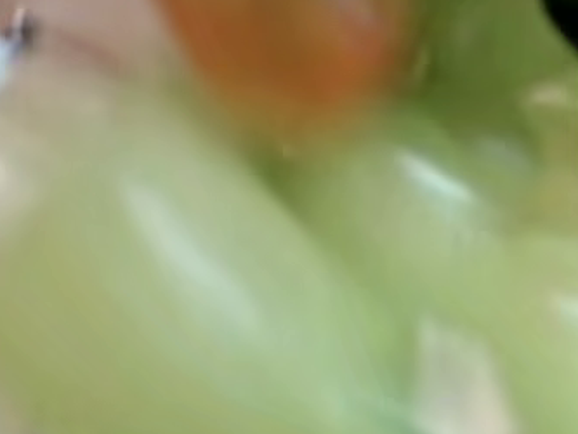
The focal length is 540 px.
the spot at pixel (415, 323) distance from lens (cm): 10.2
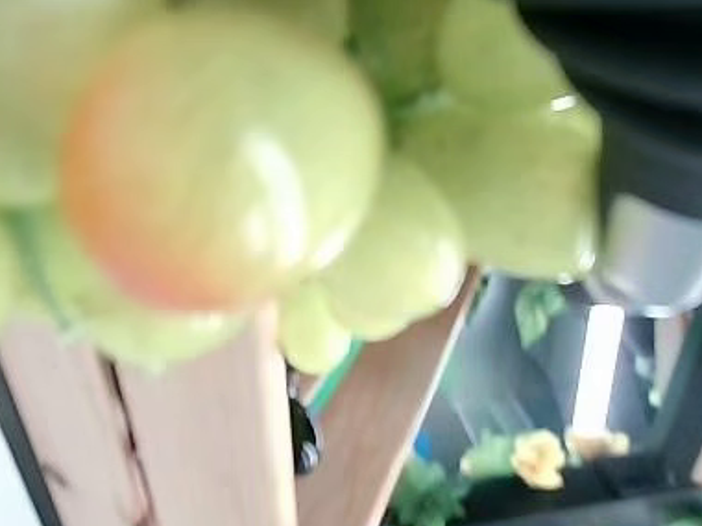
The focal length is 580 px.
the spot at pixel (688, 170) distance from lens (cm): 6.6
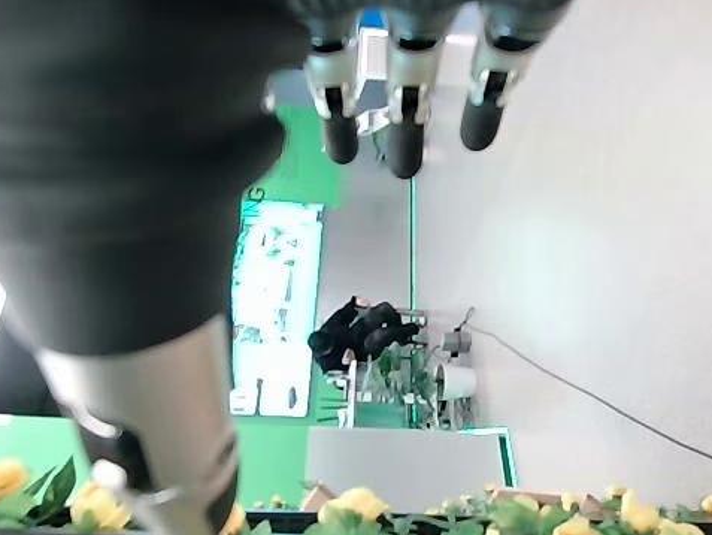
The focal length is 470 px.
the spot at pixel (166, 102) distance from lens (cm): 5.1
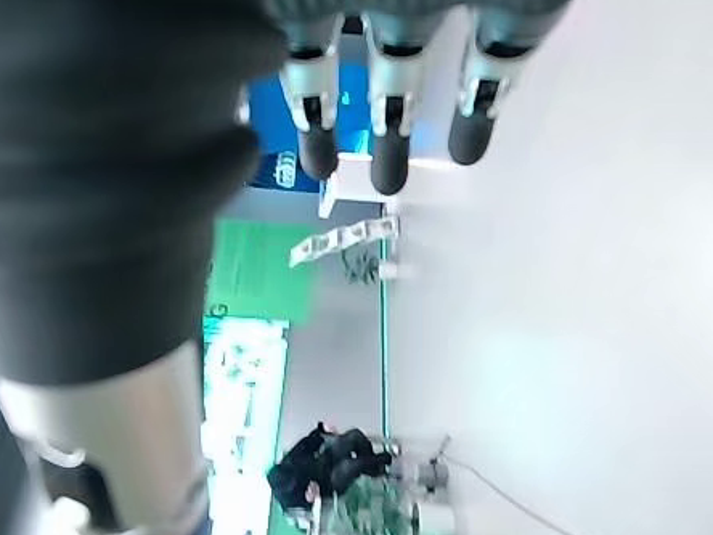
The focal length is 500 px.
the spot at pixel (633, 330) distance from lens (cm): 112.9
